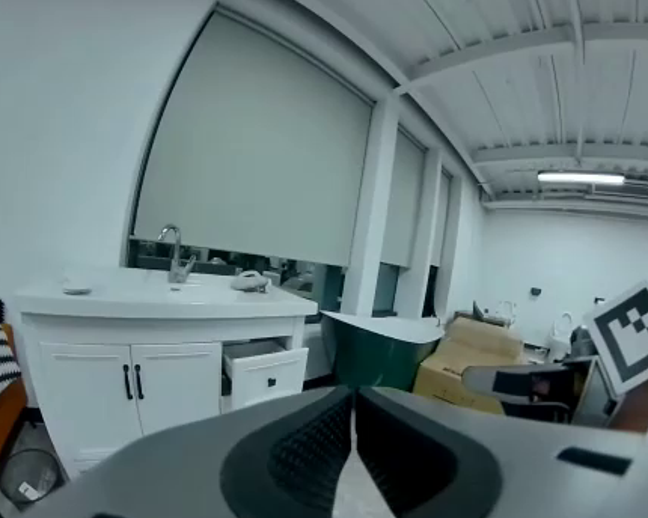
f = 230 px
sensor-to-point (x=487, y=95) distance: 1.77 m
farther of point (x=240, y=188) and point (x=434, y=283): point (x=434, y=283)
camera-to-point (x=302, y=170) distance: 1.66 m
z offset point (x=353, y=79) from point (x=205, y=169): 0.52 m
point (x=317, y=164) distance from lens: 1.73 m
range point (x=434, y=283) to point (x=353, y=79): 2.81 m
